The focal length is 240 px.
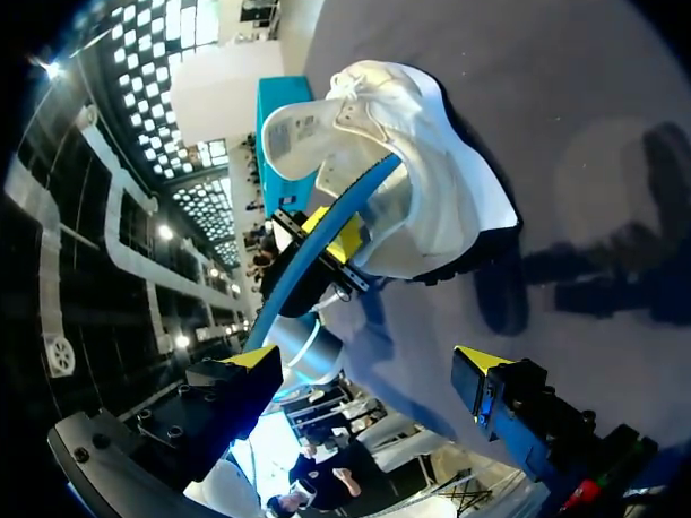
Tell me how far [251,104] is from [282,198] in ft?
18.33

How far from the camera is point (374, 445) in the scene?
125.3 cm

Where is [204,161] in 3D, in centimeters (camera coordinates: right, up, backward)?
(-439.9, 297.6, -593.3)

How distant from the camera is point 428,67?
0.18 metres

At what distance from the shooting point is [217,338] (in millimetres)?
6520

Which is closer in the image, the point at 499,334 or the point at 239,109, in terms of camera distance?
the point at 499,334

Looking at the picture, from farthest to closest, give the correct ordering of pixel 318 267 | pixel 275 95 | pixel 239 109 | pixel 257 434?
pixel 239 109 > pixel 257 434 > pixel 275 95 > pixel 318 267

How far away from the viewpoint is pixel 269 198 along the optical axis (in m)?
0.66

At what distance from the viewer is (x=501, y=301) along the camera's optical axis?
0.586ft

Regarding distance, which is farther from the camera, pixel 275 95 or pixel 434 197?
pixel 275 95

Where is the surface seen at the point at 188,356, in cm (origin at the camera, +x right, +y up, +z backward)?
(-474.9, -283.3, -551.1)

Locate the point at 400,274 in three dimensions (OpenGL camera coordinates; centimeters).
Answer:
(3.8, -1.0, -16.0)

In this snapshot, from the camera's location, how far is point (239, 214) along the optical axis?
21.964ft

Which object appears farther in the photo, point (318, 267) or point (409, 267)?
point (318, 267)

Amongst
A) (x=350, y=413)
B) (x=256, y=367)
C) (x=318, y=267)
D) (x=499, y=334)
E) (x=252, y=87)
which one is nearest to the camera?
(x=256, y=367)

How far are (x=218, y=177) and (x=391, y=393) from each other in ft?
25.68

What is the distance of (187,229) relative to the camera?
675.7cm

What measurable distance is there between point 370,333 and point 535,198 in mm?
445

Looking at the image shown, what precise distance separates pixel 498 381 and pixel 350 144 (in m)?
0.21

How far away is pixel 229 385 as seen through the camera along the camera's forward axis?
2.52 inches

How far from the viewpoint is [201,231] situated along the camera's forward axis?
7.02 meters

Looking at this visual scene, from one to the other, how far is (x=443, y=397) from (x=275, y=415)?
192.8 centimetres

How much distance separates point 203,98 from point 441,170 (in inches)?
237.36
